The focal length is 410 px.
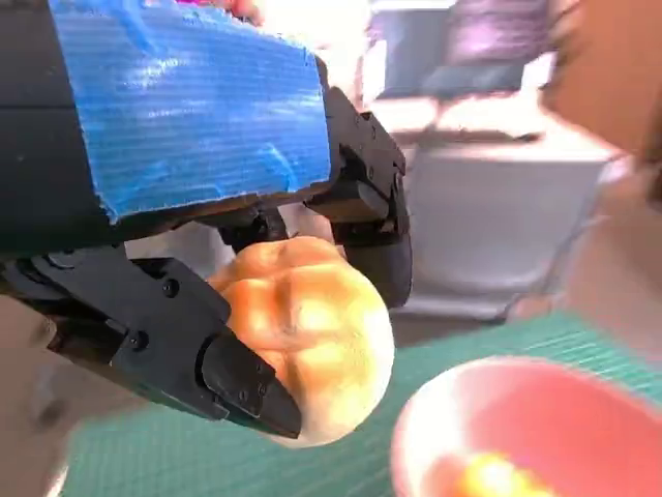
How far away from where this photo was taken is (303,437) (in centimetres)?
12.3

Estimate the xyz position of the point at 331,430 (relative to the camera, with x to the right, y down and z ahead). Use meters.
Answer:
(0.001, 0.054, 0.123)

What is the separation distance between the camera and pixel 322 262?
0.13m

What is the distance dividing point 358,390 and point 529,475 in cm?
27.0

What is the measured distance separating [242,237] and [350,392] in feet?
0.25

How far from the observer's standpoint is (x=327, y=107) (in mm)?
90

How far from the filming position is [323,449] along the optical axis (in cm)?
34.5

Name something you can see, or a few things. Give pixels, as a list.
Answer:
- roll (305, 347)

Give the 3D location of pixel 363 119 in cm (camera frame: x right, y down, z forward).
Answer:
(1.0, -3.7, 11.5)

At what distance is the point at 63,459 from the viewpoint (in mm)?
341

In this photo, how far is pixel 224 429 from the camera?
36.4cm

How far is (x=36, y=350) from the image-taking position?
1.34m

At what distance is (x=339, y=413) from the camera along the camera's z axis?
120 millimetres
